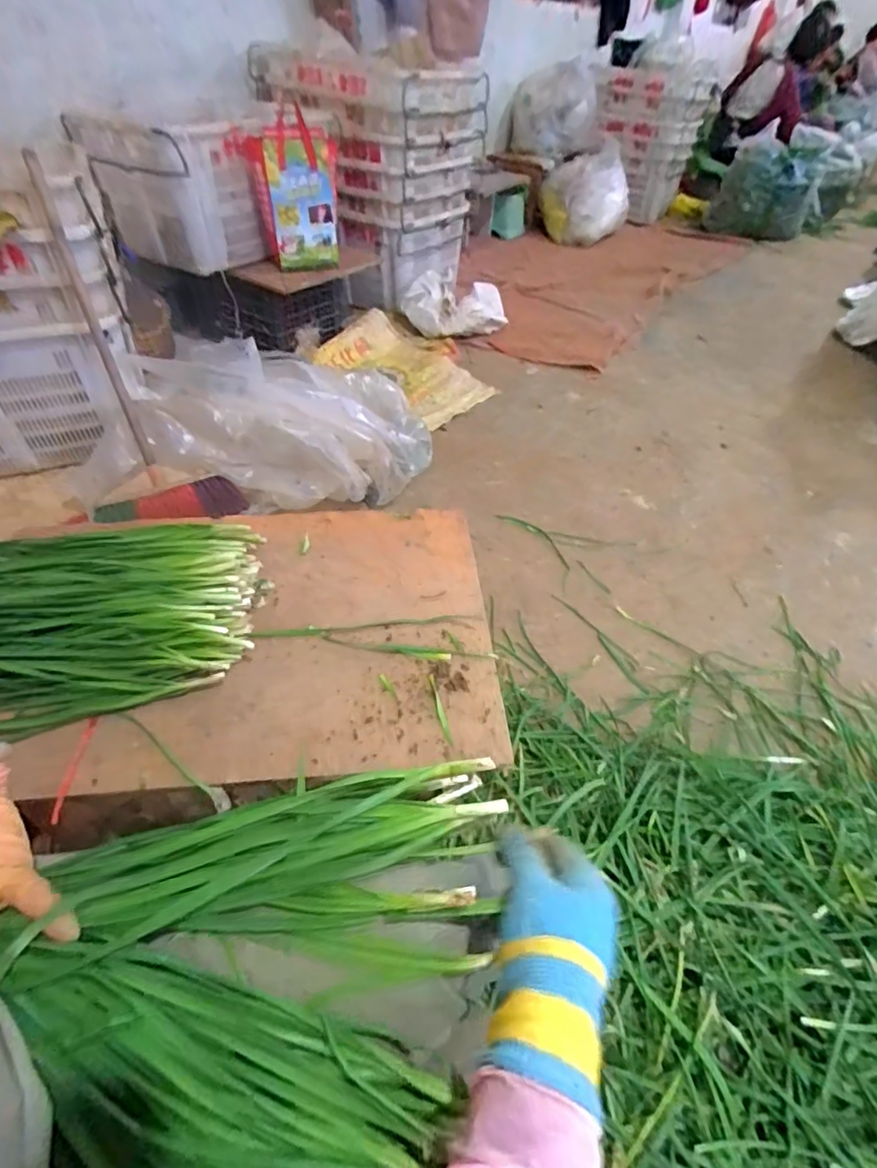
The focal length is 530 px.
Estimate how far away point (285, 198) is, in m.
1.505
